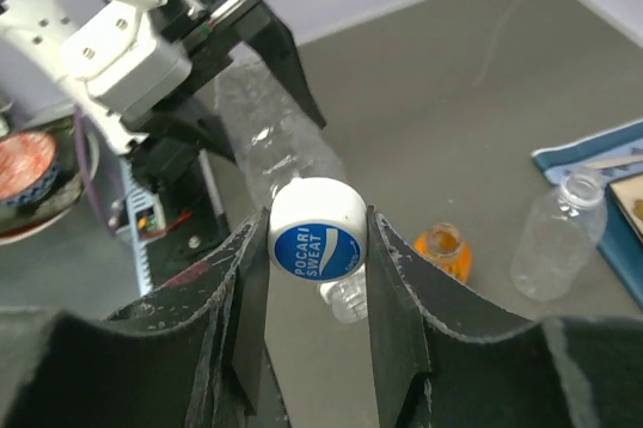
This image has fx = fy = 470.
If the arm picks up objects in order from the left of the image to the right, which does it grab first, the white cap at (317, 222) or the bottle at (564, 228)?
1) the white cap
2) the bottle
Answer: 1) the white cap
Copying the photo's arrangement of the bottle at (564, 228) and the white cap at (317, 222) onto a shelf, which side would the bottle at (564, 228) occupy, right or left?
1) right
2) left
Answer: 1) right
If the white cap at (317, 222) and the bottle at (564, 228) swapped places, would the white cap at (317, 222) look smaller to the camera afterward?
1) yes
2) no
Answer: 1) yes
